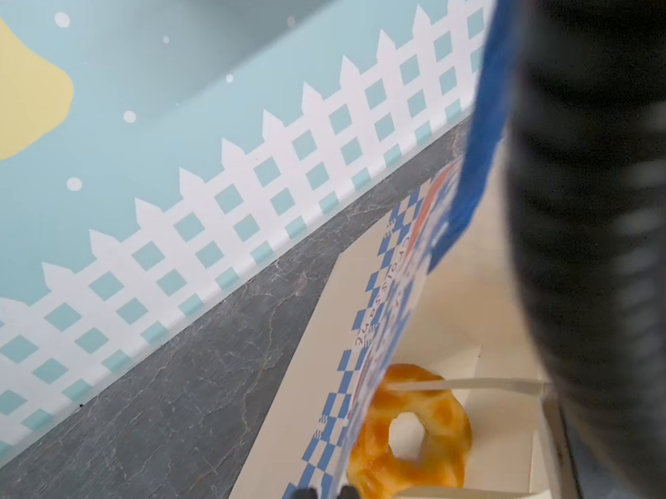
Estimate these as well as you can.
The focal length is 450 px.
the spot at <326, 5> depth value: 520 mm
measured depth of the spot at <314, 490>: 89 mm
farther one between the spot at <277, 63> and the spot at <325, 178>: the spot at <325, 178>
